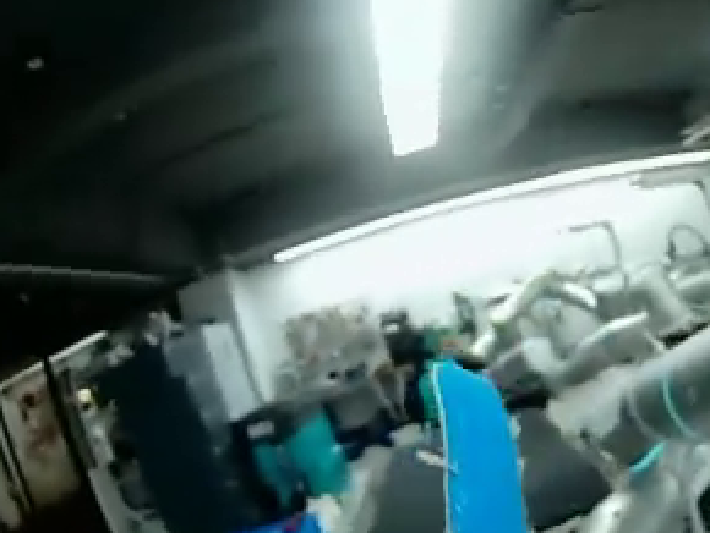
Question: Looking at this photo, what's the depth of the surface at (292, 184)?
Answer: 597.7 centimeters.

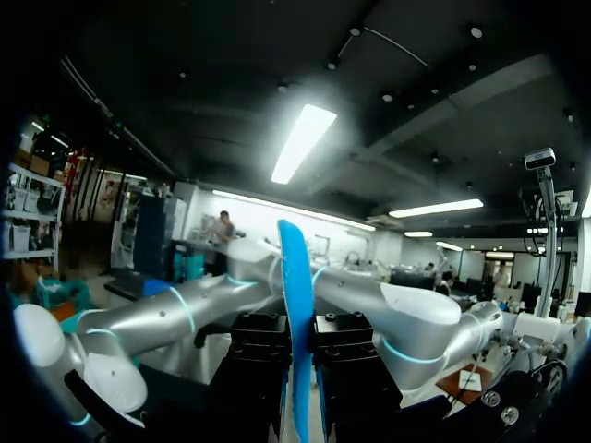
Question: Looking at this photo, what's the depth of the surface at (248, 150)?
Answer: 388.8 centimeters.

